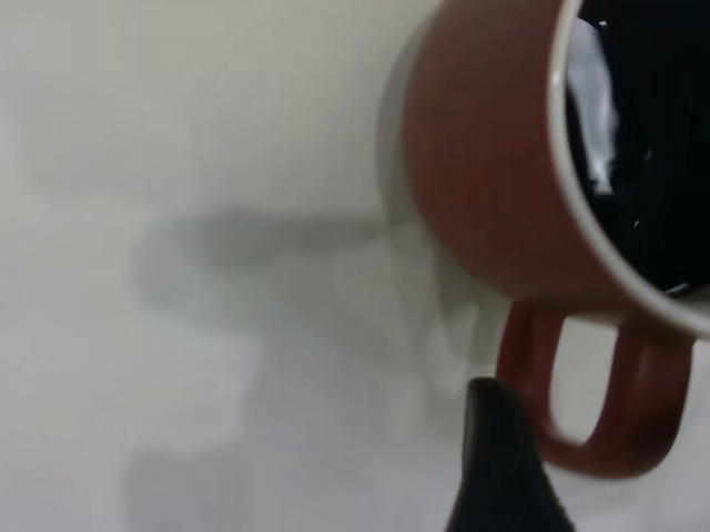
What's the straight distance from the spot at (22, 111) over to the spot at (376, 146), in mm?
98

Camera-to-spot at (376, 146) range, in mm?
201

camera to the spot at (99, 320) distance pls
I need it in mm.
196

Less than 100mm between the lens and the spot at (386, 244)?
No

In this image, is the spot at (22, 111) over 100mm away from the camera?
Yes

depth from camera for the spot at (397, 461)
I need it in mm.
213

